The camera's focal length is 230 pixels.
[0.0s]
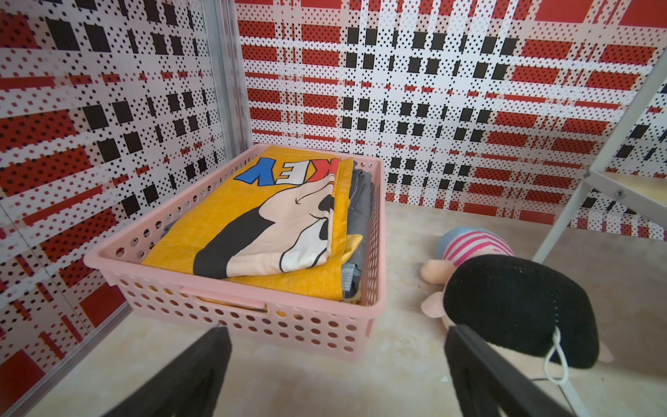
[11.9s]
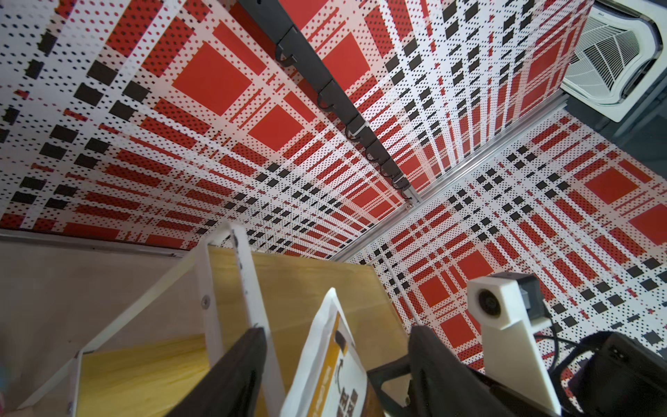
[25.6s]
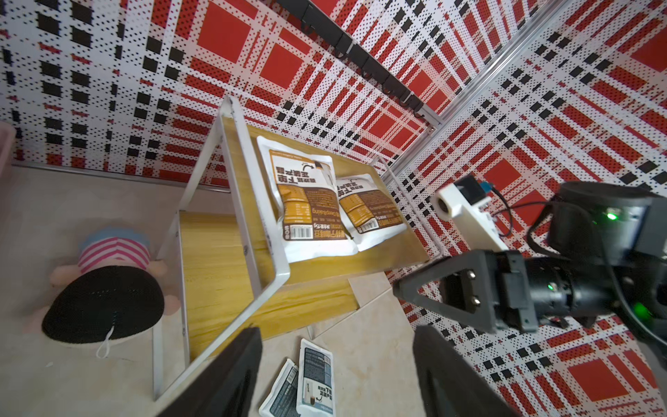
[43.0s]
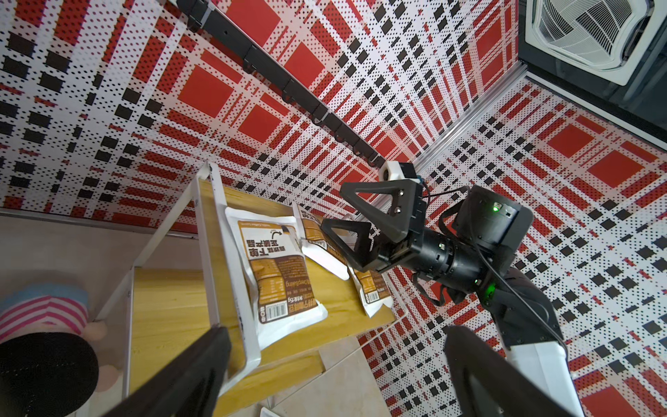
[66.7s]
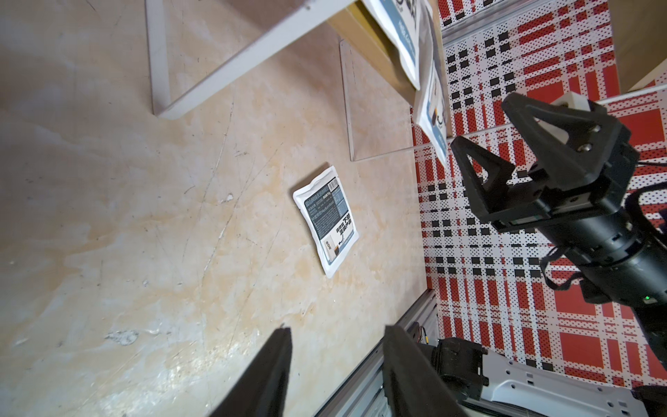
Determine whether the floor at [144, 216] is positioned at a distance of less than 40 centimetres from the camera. Yes
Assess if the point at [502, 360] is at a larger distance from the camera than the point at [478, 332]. No
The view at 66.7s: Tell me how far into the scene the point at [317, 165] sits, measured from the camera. Estimated at 33.2 centimetres.
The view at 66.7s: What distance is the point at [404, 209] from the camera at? 60.6 centimetres from the camera.
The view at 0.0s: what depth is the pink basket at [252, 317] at The camera is 21.2 centimetres from the pink basket at [252, 317].
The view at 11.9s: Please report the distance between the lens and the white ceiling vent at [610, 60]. I'd say 168.4 centimetres.
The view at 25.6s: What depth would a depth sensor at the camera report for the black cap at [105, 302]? 29.0 centimetres, roughly.
